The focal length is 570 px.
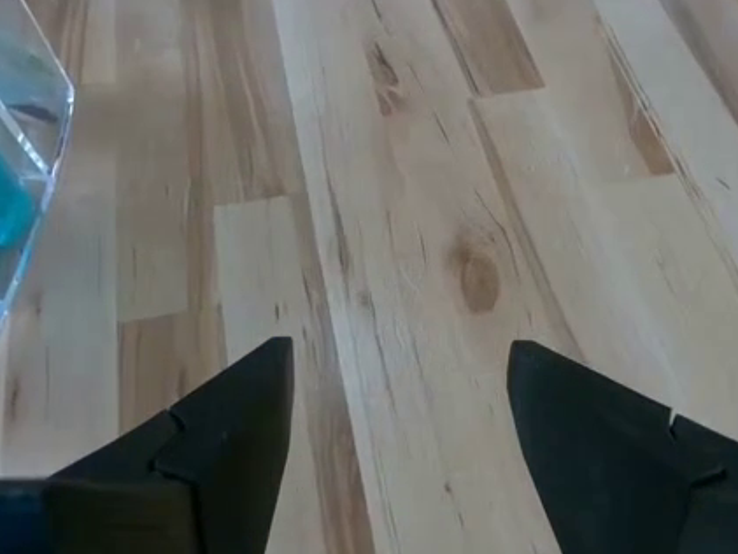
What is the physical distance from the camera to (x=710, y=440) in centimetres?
6.8

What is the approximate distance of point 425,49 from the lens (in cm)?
30.8

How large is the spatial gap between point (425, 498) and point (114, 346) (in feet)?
0.45

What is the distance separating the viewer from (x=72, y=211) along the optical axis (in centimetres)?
25.7

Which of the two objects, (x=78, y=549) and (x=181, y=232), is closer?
(x=78, y=549)

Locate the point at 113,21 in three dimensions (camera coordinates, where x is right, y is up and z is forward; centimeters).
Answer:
(-14.3, 14.3, 31.2)

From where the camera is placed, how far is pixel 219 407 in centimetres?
7.5

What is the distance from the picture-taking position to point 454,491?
20.8cm

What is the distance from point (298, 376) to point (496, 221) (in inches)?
4.46

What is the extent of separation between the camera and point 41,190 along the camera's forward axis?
26.0 cm

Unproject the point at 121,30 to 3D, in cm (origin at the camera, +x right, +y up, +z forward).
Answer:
(-13.7, 13.6, 30.9)

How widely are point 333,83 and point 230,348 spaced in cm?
15.1

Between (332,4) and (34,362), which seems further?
(332,4)

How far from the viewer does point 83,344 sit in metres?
0.23

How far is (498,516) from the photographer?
0.671 ft

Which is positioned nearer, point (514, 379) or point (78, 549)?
point (78, 549)

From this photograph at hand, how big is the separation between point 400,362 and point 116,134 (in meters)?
0.18

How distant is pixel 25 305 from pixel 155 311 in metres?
0.06

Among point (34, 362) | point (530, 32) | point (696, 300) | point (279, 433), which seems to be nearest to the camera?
point (279, 433)

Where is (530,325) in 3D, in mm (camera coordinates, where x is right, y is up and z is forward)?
(67, -20, 238)

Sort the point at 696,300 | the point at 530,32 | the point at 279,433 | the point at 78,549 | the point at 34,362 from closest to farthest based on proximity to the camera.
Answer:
the point at 78,549
the point at 279,433
the point at 34,362
the point at 696,300
the point at 530,32

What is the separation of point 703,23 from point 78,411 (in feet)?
1.24

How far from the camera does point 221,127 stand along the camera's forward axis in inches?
11.05
